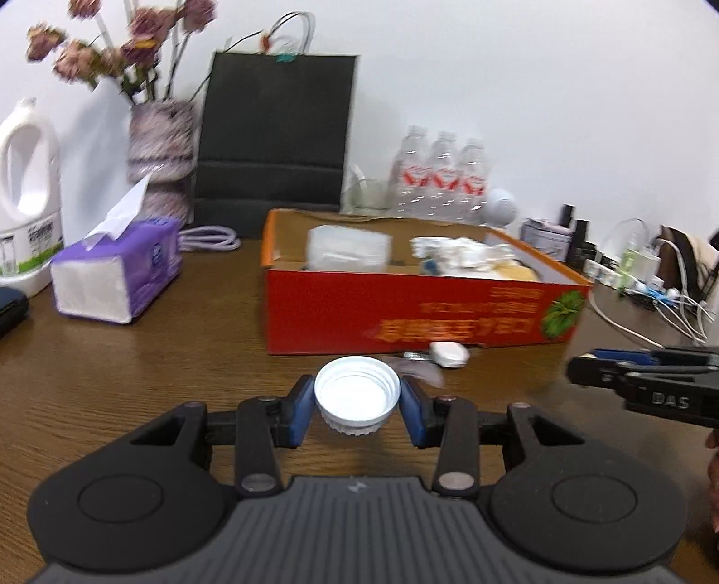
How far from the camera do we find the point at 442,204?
2.155 ft

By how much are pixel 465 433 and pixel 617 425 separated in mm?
240

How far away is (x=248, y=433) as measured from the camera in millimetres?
78

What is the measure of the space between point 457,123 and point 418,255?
1.425 feet

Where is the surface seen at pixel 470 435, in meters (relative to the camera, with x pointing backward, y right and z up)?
(-0.079, 0.029, -0.037)

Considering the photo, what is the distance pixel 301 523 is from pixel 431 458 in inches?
6.14

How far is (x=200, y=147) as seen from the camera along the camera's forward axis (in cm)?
48.0

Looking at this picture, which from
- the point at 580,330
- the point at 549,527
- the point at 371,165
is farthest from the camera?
the point at 371,165

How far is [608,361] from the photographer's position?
161mm

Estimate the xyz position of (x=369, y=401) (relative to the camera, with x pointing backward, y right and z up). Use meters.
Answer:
(-0.139, 0.004, -0.046)

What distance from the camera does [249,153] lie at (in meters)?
0.506

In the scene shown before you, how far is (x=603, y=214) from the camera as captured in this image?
2.505 feet

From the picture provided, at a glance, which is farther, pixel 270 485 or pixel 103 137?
pixel 103 137

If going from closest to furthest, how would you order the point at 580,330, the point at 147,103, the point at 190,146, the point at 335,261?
the point at 335,261
the point at 580,330
the point at 147,103
the point at 190,146

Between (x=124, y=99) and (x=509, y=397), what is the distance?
0.841 metres

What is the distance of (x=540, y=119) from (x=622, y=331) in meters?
0.533

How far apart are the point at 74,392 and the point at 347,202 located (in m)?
0.566

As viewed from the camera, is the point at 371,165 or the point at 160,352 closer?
the point at 160,352

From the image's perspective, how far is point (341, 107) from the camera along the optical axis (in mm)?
500

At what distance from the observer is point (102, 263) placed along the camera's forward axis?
0.232m

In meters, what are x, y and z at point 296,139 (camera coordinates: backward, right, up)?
(-0.512, -0.102, 0.251)

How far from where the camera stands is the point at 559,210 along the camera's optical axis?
746 mm

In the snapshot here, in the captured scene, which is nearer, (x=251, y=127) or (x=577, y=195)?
(x=251, y=127)
